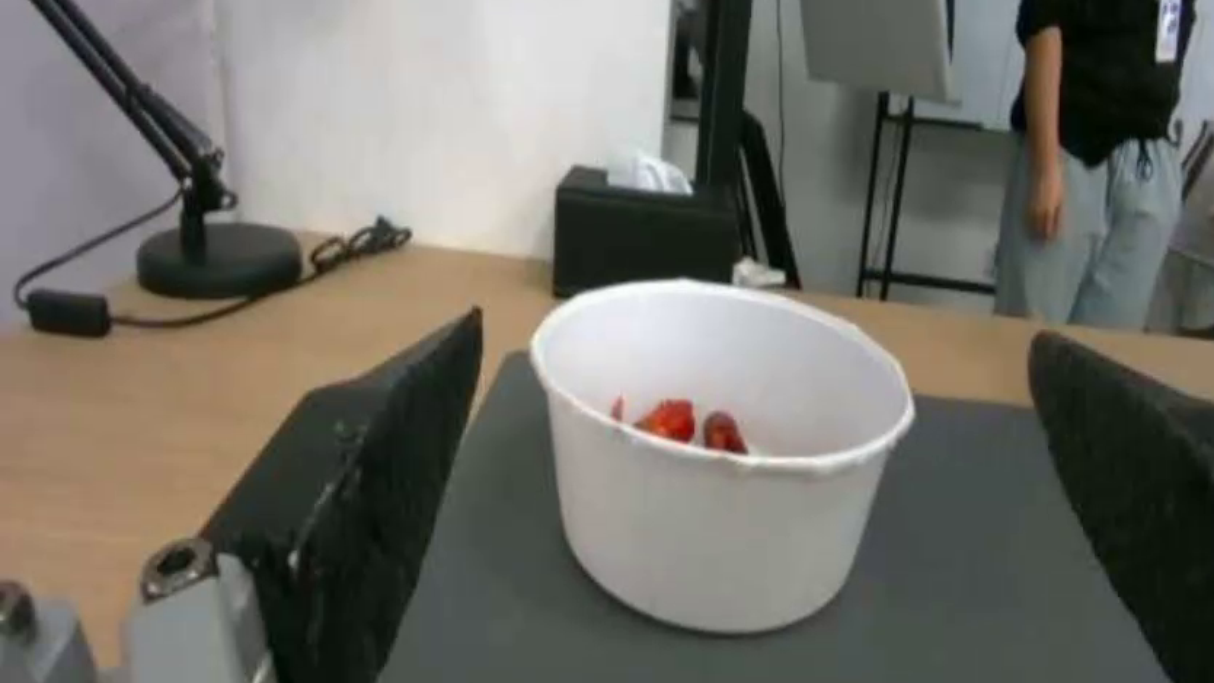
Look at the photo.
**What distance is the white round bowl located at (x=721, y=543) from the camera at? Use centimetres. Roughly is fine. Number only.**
37

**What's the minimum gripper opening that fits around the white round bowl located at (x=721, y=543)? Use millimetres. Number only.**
192

